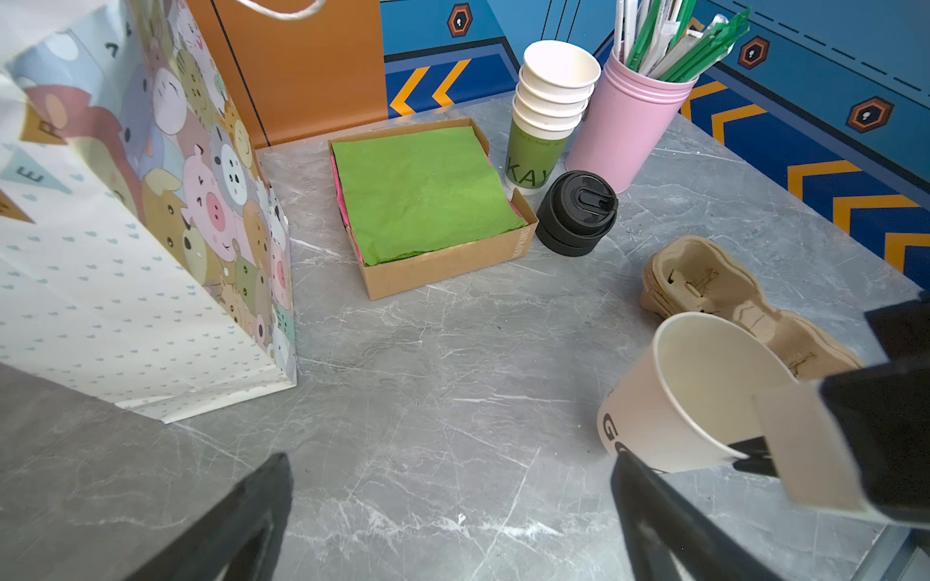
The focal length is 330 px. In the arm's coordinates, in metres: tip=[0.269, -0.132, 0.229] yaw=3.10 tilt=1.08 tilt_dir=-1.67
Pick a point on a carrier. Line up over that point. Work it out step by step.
Carrier: at (705, 282)
Where the gripper would land: (430, 508)
Error right in the image: about 0.314 m
Error up in the image: about 0.208 m
Image right, in the arm's axes = (cos(yaw), sin(yaw)) = (cos(3.10), sin(3.10)) = (-0.999, 0.042)
Image up, in the arm's axes = (-sin(yaw), cos(yaw)) = (-0.042, -0.999)
Move = error right * image right + error up * image up = 0.314 * (-0.999, 0.042) + 0.208 * (-0.042, -0.999) = (-0.322, -0.195) m
New position = tip + move = (0.269, -0.132) + (-0.322, -0.195) = (-0.053, -0.327) m
Distance to move = sqrt((-0.322)^2 + (-0.195)^2) = 0.376 m
Lined up to begin with (within 0.02 m)? 0.376 >= 0.02, so no
